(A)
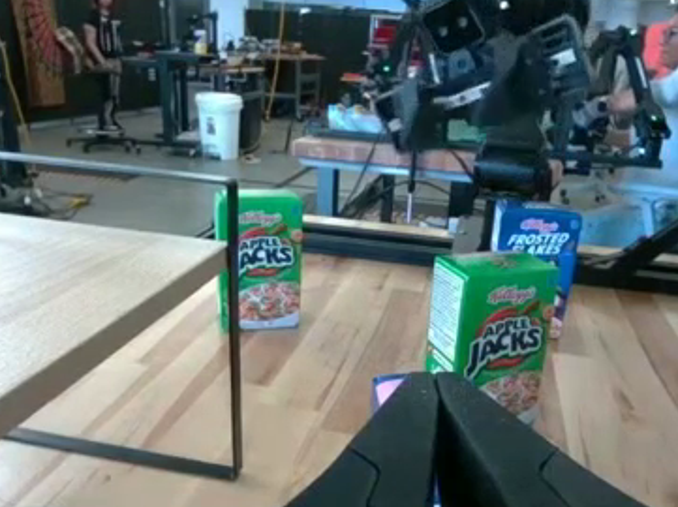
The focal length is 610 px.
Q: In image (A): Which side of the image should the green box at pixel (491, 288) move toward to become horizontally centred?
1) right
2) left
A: 2)
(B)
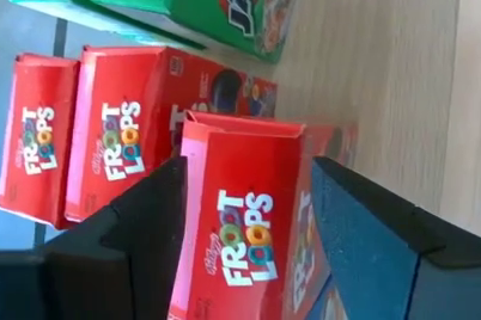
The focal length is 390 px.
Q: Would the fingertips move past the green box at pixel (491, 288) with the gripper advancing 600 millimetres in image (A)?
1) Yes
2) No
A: 1)
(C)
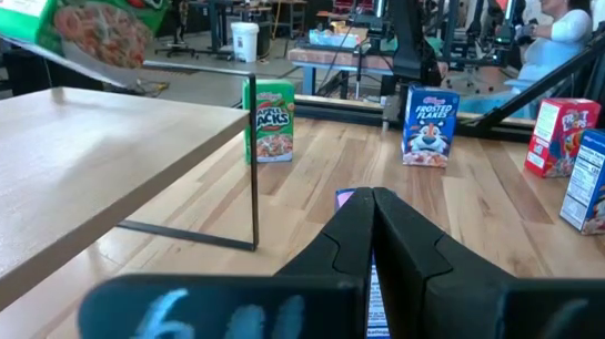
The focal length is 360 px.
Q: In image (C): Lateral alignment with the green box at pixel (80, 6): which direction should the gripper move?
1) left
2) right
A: 1)
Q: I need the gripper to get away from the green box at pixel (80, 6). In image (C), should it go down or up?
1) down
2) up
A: 1)
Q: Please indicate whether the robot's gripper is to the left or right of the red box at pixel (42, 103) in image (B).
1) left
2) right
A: 2)
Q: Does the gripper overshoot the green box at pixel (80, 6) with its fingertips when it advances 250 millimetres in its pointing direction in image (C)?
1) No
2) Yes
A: 2)
